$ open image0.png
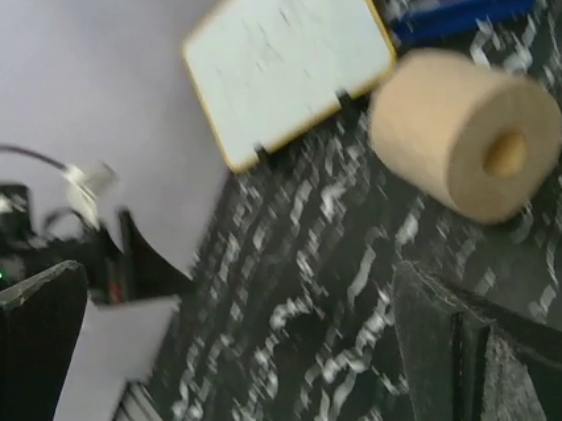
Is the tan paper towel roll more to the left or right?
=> right
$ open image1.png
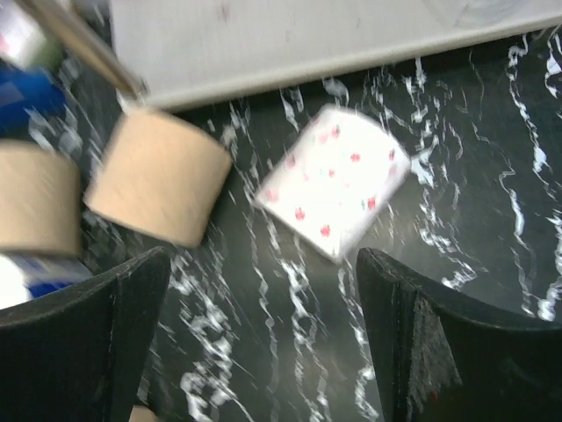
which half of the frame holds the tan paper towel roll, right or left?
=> left
